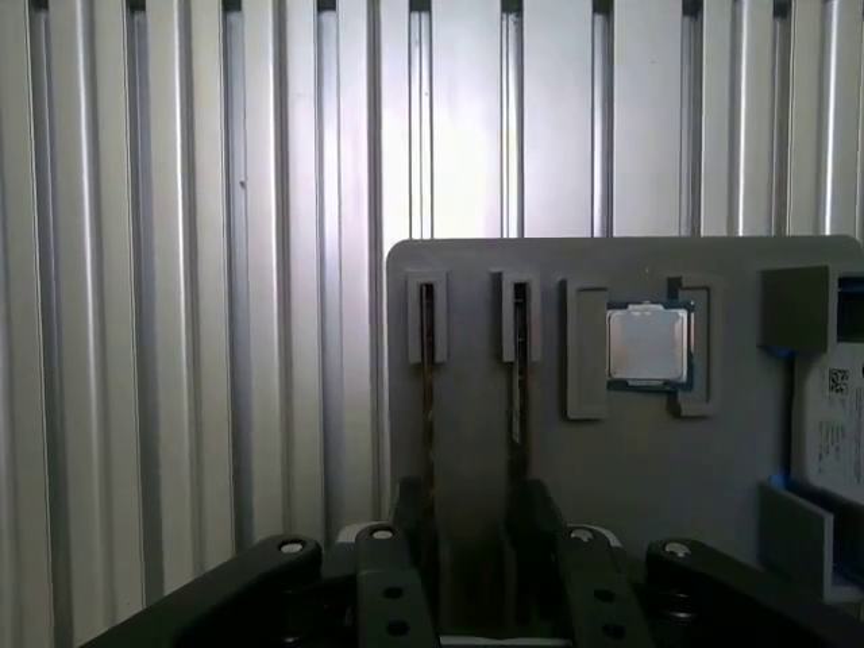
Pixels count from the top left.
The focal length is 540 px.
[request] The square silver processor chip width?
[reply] Edge to edge, the square silver processor chip spans 0.03 meters.
